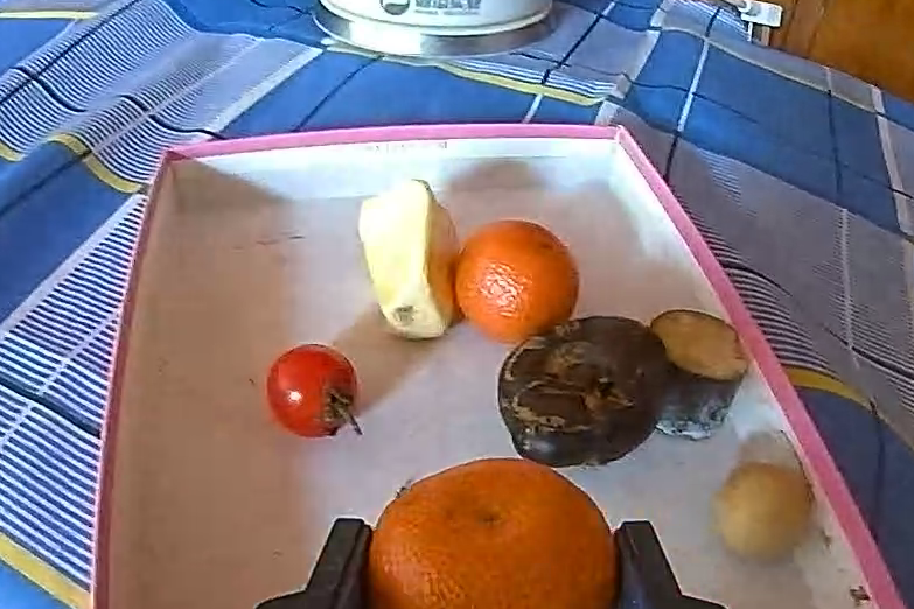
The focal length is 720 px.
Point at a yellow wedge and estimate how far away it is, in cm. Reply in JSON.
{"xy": [409, 258], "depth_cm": 21.4}
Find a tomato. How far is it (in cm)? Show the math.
Pixel: (312, 390)
Endpoints: (310, 343), (313, 439)
Size in pixels = √((313 − 310)² + (439 − 343)²) = 96 px
True size ≈ 2.6 cm
Distance = focal length × true size / size in pixels = 720 × 2.6 / 96 = 19.5 cm
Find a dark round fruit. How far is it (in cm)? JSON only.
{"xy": [580, 392], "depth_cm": 19.1}
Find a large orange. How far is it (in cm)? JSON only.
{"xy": [493, 579], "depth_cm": 10.0}
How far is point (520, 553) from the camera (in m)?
0.103
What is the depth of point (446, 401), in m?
0.219
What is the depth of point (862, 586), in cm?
16.6
